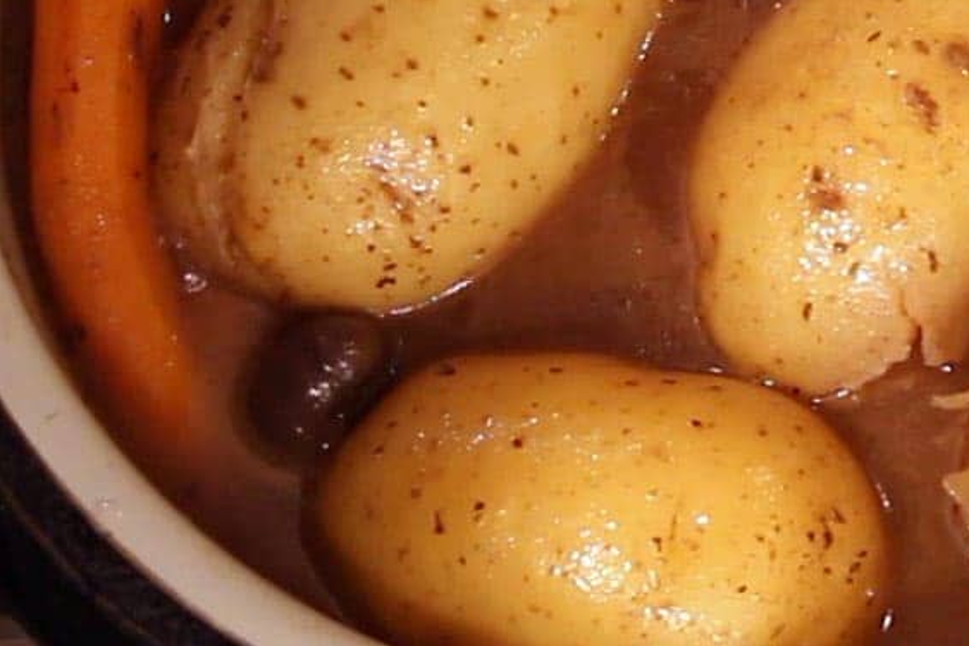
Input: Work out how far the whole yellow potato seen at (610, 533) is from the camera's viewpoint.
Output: Depth: 43 centimeters.
